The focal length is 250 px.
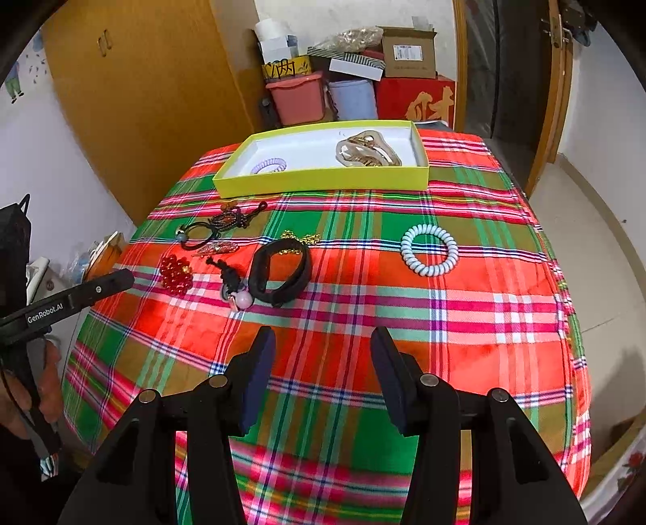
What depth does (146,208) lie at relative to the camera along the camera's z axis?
0.95 meters

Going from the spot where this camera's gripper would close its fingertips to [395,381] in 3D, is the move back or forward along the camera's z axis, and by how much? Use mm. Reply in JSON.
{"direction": "back", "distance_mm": 50}

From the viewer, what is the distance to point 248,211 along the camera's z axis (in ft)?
0.98

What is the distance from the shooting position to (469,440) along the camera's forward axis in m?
0.12

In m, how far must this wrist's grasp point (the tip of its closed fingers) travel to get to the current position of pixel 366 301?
0.07

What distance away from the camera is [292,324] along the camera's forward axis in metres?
0.19

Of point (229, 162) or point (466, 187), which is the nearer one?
point (466, 187)

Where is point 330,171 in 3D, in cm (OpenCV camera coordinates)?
(1.1, -11.3, 26.6)

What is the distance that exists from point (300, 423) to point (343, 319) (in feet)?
0.28

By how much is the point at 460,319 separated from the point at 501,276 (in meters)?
0.06

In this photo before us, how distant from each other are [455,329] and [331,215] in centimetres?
17.0

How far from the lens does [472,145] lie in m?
0.32

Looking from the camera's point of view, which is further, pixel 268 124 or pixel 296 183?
pixel 268 124

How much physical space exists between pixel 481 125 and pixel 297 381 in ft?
6.40

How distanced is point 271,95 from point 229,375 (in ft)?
3.49

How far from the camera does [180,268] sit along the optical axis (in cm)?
24.8

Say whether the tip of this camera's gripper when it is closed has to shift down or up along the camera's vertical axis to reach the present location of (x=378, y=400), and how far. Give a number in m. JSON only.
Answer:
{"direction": "down", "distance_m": 0.050}

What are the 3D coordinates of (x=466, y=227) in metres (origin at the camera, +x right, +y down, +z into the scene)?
(0.148, -0.045, 0.220)

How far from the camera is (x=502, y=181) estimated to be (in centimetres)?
25.4

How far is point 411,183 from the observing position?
0.849 ft

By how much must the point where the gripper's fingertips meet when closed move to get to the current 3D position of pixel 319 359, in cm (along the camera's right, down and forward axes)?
(-0.2, 2.8, 4.4)

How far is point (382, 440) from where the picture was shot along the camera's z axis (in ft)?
0.43

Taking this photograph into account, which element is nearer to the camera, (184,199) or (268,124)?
(184,199)

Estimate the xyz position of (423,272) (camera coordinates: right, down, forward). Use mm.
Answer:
(86, 1, 196)

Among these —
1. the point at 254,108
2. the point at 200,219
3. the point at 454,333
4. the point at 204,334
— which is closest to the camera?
the point at 454,333

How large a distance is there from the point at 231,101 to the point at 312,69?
0.41m

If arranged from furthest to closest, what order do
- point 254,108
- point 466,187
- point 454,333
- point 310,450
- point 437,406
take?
point 254,108
point 466,187
point 454,333
point 310,450
point 437,406
